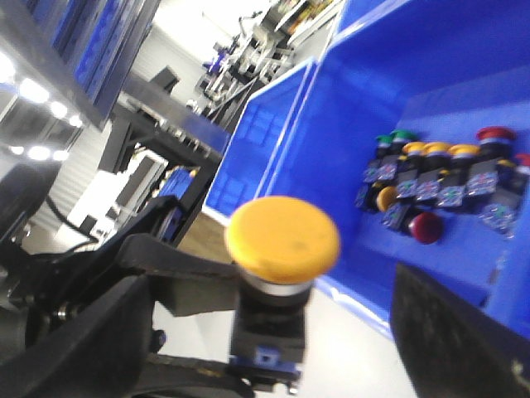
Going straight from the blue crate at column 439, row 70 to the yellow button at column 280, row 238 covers 19.9 inches.
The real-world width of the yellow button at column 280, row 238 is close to 1.4 inches.
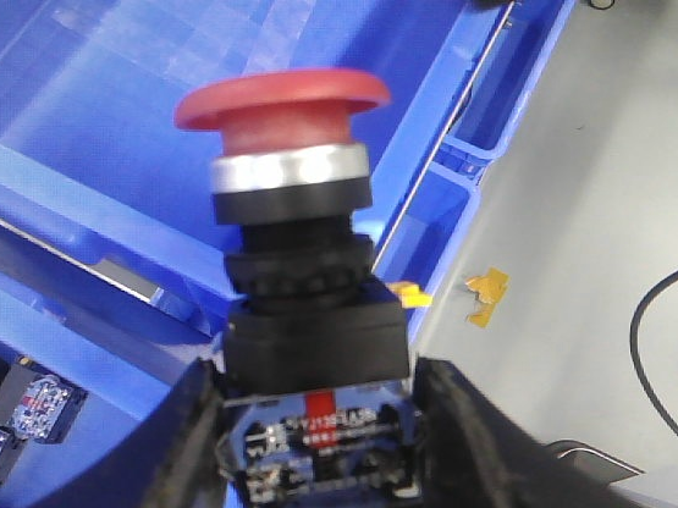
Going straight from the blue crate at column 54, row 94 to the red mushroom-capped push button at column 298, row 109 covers 16.0 inches.
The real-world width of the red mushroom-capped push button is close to 0.5 inches.
